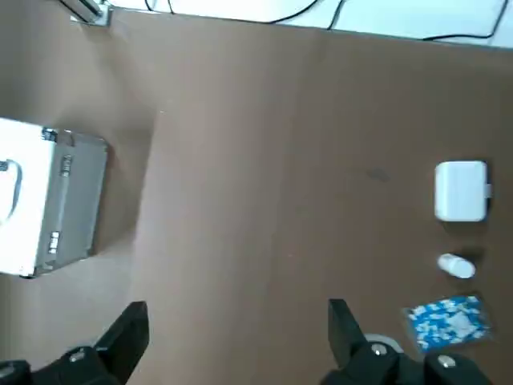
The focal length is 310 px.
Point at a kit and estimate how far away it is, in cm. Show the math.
Position in the image: (49, 208)
Edge pixels: (54, 129), (54, 269)
Apparent span = 269 − 129 = 140 px
Real span ≈ 24.0 cm
Depth = focal length × real span ÷ apparent span = 310 × 24.0 ÷ 140 = 53.1 cm
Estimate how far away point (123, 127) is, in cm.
63.2
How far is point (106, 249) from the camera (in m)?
0.640
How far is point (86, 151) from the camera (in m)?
0.563
